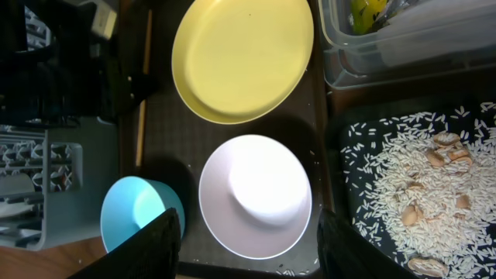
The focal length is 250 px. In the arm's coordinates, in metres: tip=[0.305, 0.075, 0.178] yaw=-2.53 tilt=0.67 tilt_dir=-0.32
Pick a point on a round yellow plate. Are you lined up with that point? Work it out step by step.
Round yellow plate: pixel (242, 49)
Spot straight below the gripper: (322, 187)
Offset right in the picture: about -0.092 m
Offset up in the picture: about 0.163 m
Picture right, in the arm's axes = (cos(yaw), sin(yaw)) = (cos(-2.53), sin(-2.53)) = (-0.819, -0.574)
Picture up, in the arm's axes = (-sin(yaw), cos(yaw)) = (0.574, -0.819)
Move = offset right * picture right + offset up * picture up = -0.092 * (-0.819, -0.574) + 0.163 * (0.574, -0.819) = (0.169, -0.081) m
Goal = tip + move = (0.305, 0.075) + (0.169, -0.081) = (0.474, -0.006) m
Distance to move = sqrt(0.169^2 + (-0.081)^2) = 0.187 m
Lined up (within 0.02 m)? 0.187 >= 0.02, so no
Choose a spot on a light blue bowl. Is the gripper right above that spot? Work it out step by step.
Light blue bowl: pixel (140, 198)
Spot straight below the gripper: (322, 187)
Offset right in the picture: about -0.250 m
Offset up in the picture: about -0.027 m
Picture right, in the arm's axes = (cos(yaw), sin(yaw)) = (cos(-2.53), sin(-2.53)) = (-0.819, -0.574)
Picture up, in the arm's axes = (-sin(yaw), cos(yaw)) = (0.574, -0.819)
Move = offset right * picture right + offset up * picture up = -0.250 * (-0.819, -0.574) + (-0.027) * (0.574, -0.819) = (0.189, 0.166) m
Goal = tip + move = (0.305, 0.075) + (0.189, 0.166) = (0.494, 0.241) m
Distance to move = sqrt(0.189^2 + 0.166^2) = 0.252 m
Lined up (within 0.02 m)? 0.252 >= 0.02, so no
